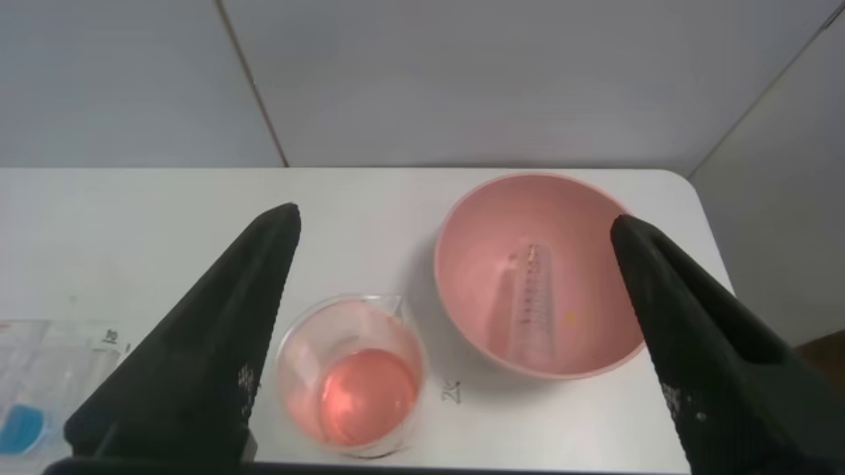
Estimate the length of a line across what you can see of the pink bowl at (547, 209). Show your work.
Physical size ≈ 14.5 cm
Edges: (520, 174), (549, 378)
Size in the image = √((549 − 520)² + (378 − 174)²) = 206 px
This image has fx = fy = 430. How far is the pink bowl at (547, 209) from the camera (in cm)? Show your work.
Distance from the camera = focal length × physical size ÷ size in the image = 430 × 14.5 ÷ 206 = 30.3 cm
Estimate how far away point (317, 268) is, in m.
0.36
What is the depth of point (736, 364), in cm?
7.4
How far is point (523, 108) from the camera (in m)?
0.35
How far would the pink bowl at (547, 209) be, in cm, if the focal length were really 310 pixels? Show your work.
Distance from the camera = focal length × physical size ÷ size in the image = 310 × 14.5 ÷ 206 = 21.8 cm
